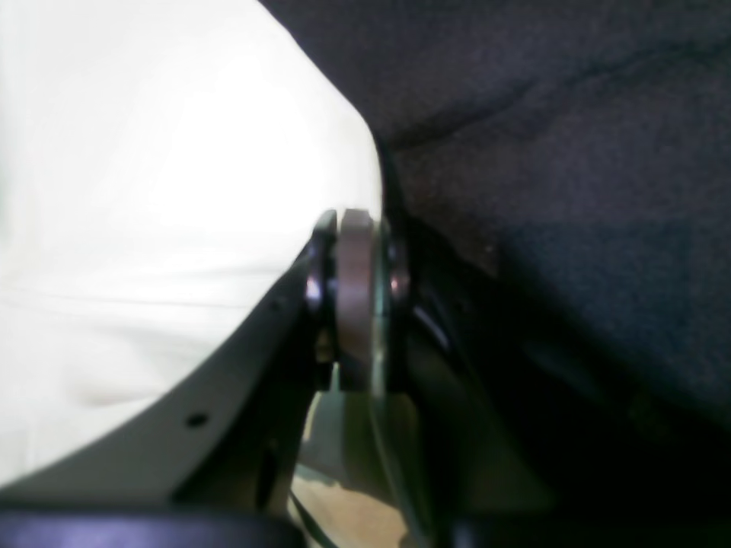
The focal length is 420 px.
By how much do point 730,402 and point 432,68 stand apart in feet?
0.364

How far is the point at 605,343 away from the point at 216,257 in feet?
0.367

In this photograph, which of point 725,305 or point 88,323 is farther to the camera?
point 88,323

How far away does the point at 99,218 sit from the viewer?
0.459 feet

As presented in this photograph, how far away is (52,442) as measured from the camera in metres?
0.161

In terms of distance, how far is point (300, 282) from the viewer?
9.0 cm

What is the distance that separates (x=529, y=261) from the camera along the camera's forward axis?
0.355 ft

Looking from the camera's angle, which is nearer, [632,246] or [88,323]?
[632,246]

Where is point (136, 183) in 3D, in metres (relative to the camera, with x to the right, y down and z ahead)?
(-0.073, -0.029, 0.134)

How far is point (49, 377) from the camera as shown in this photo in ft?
0.518

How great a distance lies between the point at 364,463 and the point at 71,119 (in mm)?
145

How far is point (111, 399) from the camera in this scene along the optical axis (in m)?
0.150

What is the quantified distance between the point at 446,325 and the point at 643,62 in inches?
3.04

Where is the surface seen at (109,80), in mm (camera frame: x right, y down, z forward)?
(-81, -61, 132)

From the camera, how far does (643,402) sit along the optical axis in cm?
10.4

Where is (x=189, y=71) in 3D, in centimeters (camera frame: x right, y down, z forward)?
(-5.2, -6.0, 12.3)

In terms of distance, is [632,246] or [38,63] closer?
[632,246]

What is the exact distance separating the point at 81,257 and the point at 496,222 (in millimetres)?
137

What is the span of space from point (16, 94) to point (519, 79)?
6.44 inches

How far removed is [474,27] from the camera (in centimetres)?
10.3

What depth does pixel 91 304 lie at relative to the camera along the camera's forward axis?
0.479ft
